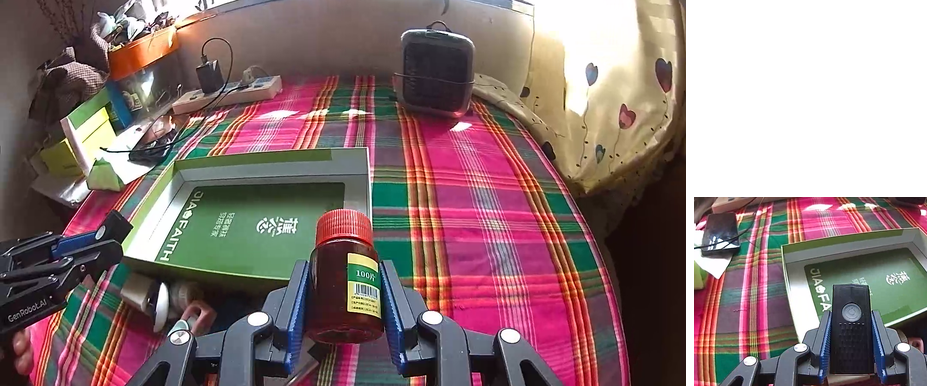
- depth at the surface at (895,208): 35.6 cm
- further back: the surface at (925,315) or the surface at (888,231): the surface at (888,231)
- the surface at (899,201)-the surface at (803,260) closer to camera: the surface at (803,260)
